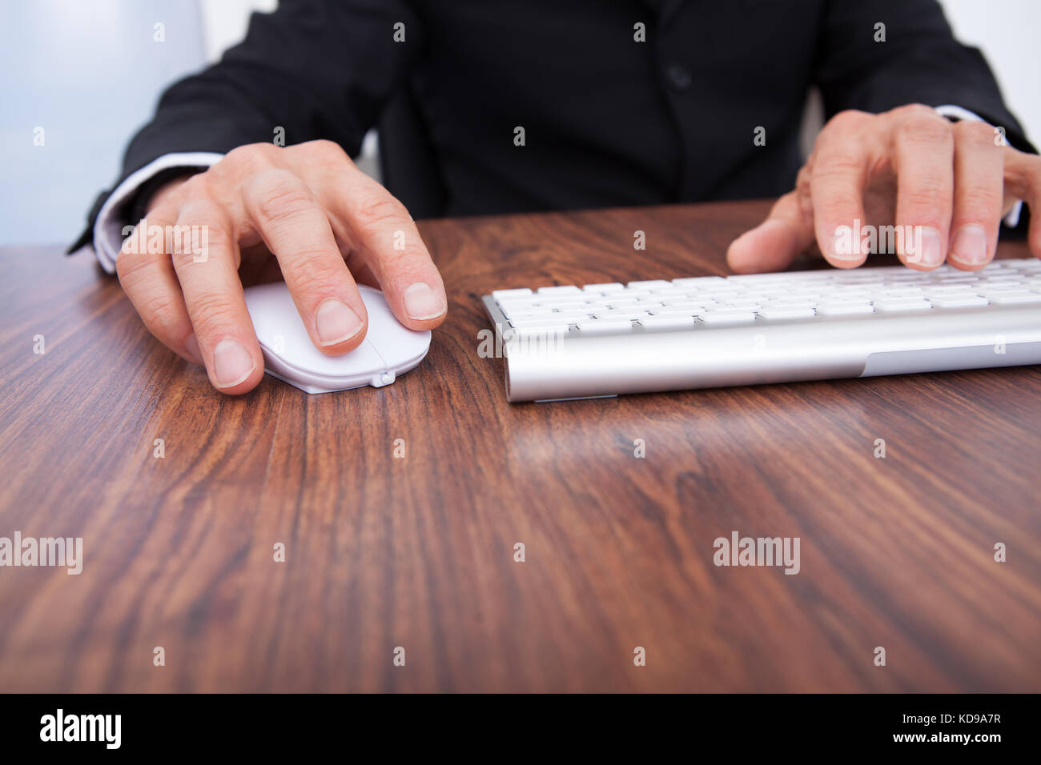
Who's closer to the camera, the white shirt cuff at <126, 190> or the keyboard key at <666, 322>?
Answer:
The keyboard key.
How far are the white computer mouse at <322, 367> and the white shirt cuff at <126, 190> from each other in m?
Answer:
About 0.228 metres.
